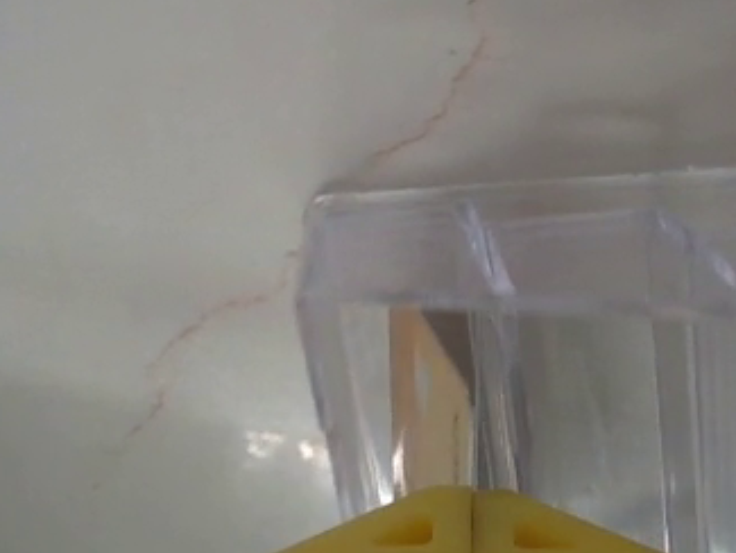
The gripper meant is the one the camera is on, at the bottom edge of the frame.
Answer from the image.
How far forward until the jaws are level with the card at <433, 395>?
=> 76 mm
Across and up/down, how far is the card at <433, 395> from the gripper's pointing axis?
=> 8 mm to the left / 42 mm down
